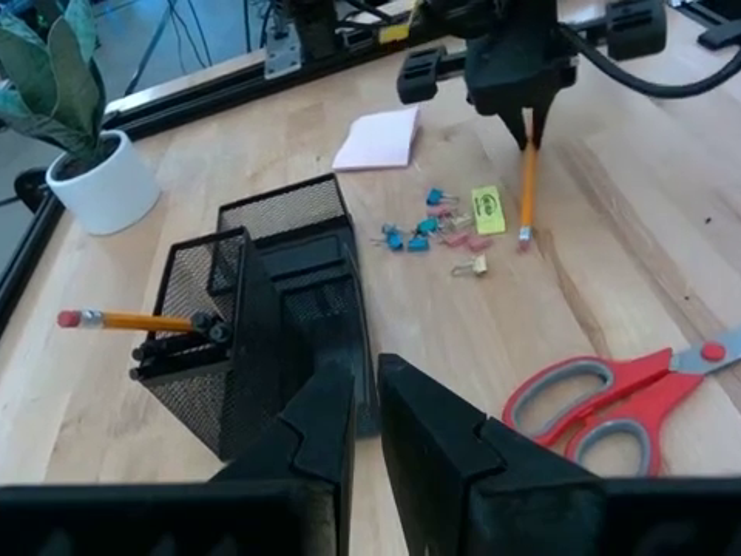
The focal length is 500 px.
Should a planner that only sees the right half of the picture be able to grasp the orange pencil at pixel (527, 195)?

yes

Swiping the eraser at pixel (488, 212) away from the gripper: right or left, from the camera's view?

right

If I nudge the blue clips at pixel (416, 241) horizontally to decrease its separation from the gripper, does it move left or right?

left

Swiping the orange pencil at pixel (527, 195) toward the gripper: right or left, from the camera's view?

left

